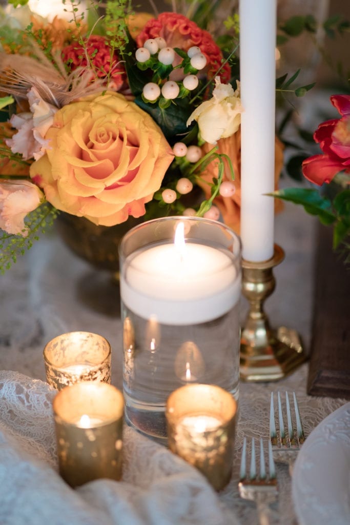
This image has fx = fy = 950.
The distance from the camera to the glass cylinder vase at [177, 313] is 67 centimetres.
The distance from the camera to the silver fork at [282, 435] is 72 centimetres.
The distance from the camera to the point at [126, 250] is 71 centimetres.
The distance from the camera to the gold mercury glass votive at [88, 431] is 63 centimetres.
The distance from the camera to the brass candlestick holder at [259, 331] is 86 centimetres.
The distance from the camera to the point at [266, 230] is 80 centimetres.
